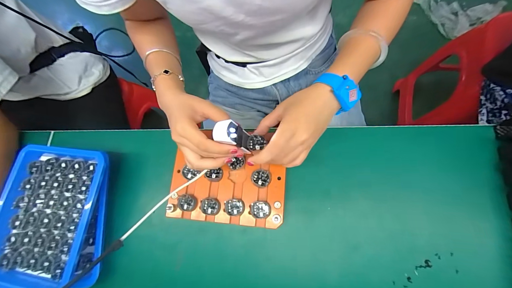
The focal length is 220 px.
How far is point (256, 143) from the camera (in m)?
0.315
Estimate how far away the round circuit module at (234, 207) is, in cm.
33.3
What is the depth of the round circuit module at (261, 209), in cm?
32.6
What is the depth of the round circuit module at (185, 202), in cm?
34.4
